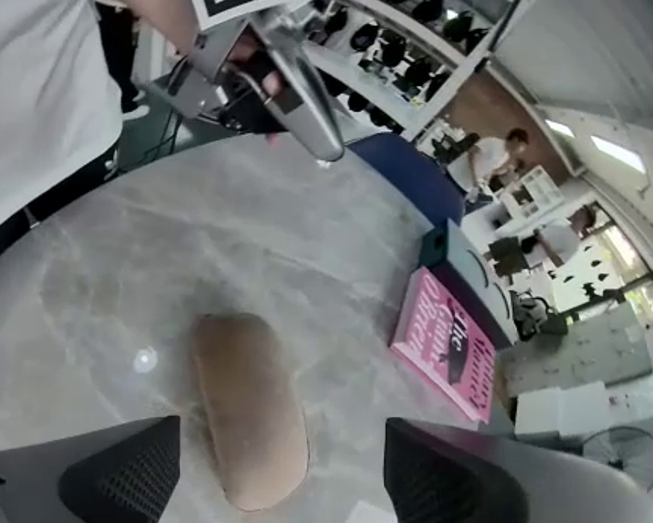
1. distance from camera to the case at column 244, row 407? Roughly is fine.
0.14 m
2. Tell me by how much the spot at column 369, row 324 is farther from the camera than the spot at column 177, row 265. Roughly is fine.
0.10 m
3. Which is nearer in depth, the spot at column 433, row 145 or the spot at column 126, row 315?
the spot at column 126, row 315
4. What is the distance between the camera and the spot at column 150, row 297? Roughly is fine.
0.17 m
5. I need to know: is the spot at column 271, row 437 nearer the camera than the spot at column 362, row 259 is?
yes
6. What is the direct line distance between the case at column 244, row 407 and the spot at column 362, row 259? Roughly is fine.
0.28 m
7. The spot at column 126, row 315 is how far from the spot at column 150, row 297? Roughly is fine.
0.03 m
